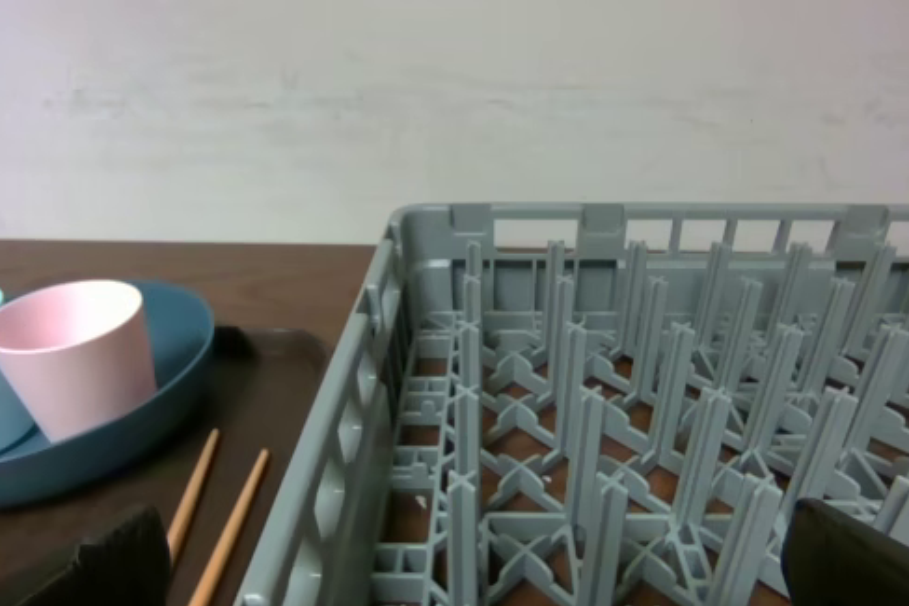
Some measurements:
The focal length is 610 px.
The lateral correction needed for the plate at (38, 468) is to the left.
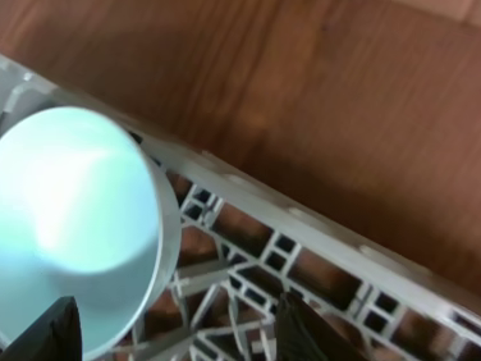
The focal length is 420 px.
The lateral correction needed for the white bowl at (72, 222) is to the left.
